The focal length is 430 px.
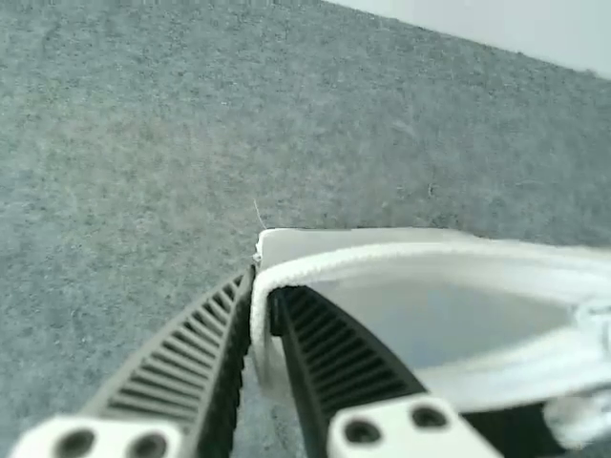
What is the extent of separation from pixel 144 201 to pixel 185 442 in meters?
0.256

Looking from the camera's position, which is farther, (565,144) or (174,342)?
(565,144)

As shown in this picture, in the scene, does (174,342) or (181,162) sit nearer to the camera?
(174,342)

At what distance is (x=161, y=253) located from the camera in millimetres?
292

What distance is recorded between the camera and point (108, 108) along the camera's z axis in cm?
32.9

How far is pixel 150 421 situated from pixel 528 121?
1.216ft

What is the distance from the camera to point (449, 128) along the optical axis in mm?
346

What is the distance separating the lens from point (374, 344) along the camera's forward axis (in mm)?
96

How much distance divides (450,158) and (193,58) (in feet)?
0.726

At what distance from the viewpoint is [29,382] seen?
0.260 m

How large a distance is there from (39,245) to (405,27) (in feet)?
1.125

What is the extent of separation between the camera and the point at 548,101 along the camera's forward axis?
36.7cm

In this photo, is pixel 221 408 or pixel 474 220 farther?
pixel 474 220

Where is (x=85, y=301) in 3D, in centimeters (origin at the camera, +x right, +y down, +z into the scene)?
(-14.2, 4.4, 27.8)

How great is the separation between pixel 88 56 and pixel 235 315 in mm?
324

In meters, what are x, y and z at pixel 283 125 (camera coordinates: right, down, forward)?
(-0.018, -0.084, 0.335)

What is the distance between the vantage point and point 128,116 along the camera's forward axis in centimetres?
32.7

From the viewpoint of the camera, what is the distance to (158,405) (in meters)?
0.080

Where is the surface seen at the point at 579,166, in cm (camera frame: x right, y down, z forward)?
(21.7, -5.3, 34.2)

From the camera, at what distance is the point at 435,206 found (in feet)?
1.048

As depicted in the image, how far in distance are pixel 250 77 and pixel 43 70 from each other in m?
0.160
